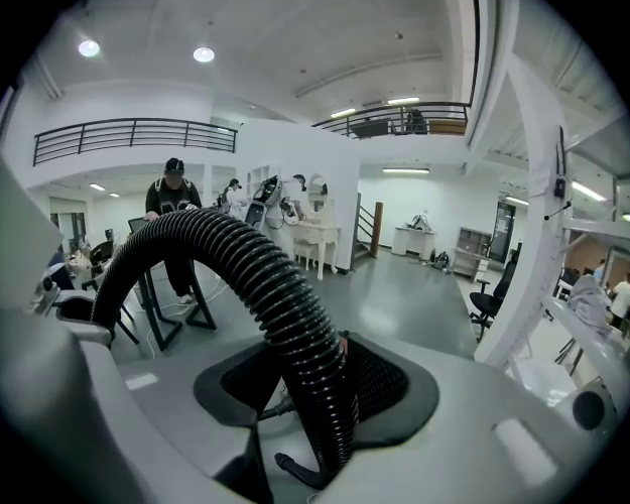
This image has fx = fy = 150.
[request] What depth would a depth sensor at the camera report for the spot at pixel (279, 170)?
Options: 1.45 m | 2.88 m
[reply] 2.88 m
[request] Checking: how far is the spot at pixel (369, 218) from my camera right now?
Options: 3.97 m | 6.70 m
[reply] 3.97 m
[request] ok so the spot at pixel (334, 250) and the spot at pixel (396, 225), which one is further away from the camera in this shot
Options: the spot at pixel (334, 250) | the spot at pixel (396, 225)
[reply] the spot at pixel (396, 225)
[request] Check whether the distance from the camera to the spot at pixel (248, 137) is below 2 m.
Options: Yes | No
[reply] No
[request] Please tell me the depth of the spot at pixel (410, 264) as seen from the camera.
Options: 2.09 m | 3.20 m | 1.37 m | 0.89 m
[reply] 3.20 m
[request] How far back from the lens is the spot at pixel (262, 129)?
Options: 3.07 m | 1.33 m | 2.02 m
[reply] 3.07 m
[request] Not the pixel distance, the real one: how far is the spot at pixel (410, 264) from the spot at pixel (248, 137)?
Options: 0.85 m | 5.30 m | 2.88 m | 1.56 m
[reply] 5.30 m
